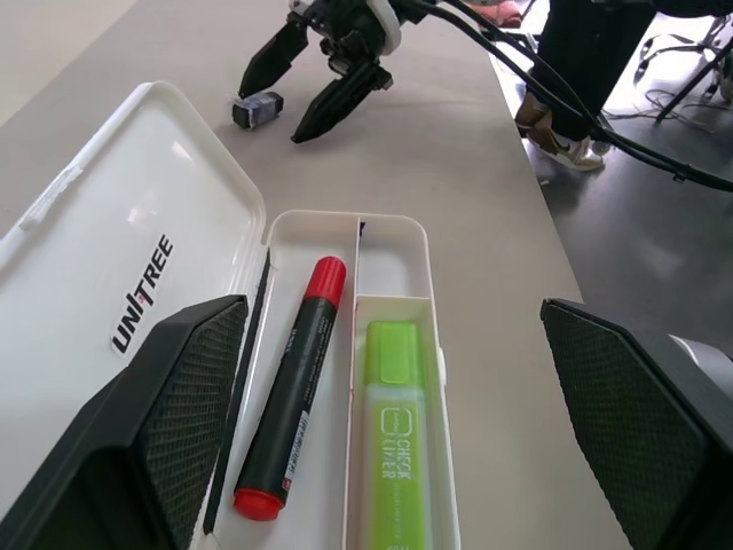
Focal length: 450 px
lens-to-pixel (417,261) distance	0.258 m.
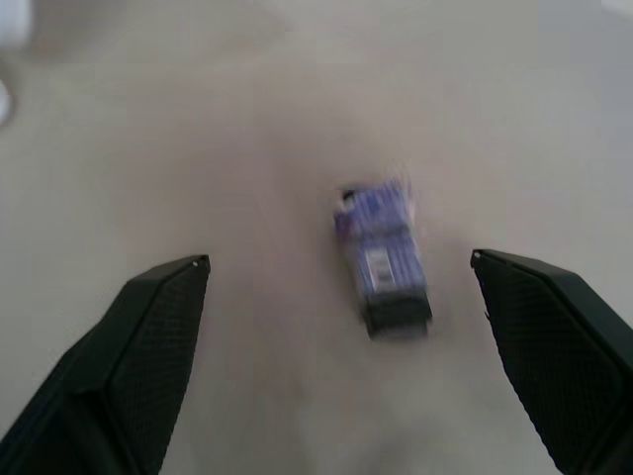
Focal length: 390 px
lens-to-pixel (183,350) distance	0.082 m.
